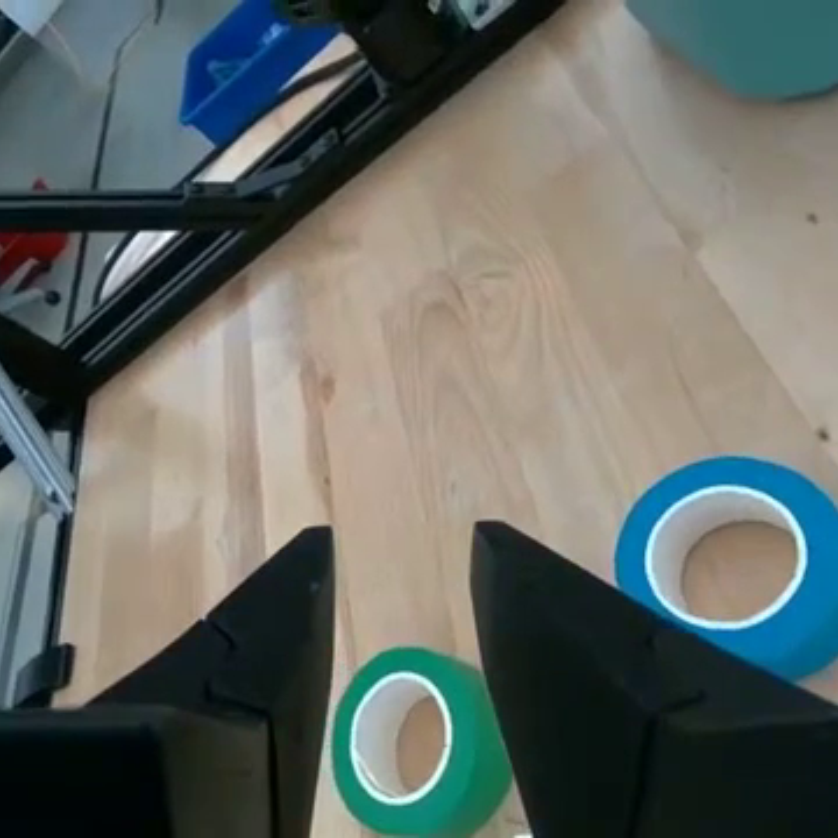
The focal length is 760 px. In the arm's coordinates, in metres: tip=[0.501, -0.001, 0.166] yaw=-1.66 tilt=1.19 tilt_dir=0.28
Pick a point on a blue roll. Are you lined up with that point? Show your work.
Blue roll: pixel (727, 489)
Spot straight below the gripper: (769, 779)
Gap right in the image: about 0.021 m (as if seen from straight overhead; perspective puts the point's pixel left of the landing spot)
Gap up in the image: about 0.071 m
Image right, in the arm's axes = (cos(yaw), sin(yaw)) = (cos(-1.66), sin(-1.66)) = (-0.089, -0.996)
Image up, in the arm's axes = (-sin(yaw), cos(yaw)) = (0.996, -0.089)
Move = gap right * image right + gap up * image up = 0.021 * (-0.089, -0.996) + 0.071 * (0.996, -0.089) = (0.069, -0.027) m
Target = tip + move = (0.501, -0.001) + (0.069, -0.027) = (0.570, -0.028) m
Length of the move = sqrt(0.069^2 + (-0.027)^2) = 0.074 m
Lined up (within 0.02 m)? 0.074 >= 0.02, so no
